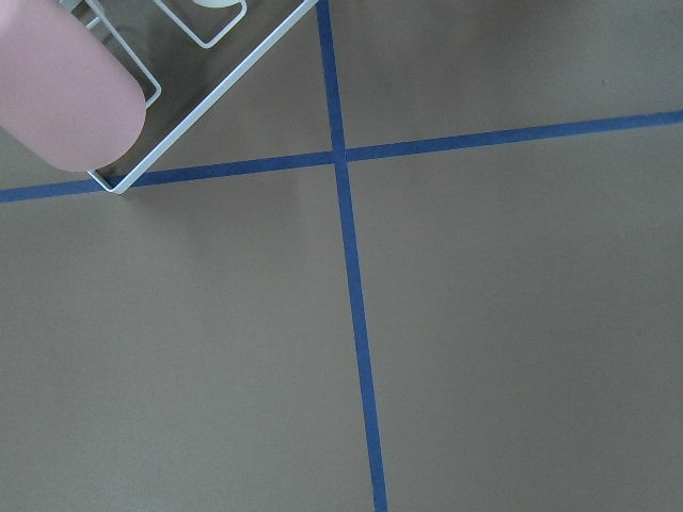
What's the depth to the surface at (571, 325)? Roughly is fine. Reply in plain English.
Looking through the camera, the surface at (571, 325) is about 38 centimeters away.
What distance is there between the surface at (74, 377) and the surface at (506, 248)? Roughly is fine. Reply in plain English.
The distance separating the surface at (74, 377) and the surface at (506, 248) is roughly 35 centimeters.
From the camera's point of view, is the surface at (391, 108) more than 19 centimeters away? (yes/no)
yes
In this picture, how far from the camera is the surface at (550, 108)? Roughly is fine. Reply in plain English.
The surface at (550, 108) has a depth from the camera of 38 centimeters.
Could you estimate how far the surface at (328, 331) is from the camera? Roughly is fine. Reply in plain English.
The range from the camera to the surface at (328, 331) is 38 centimeters.
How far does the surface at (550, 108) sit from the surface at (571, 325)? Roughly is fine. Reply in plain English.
Going straight from the surface at (571, 325) to the surface at (550, 108) covers 17 centimeters.
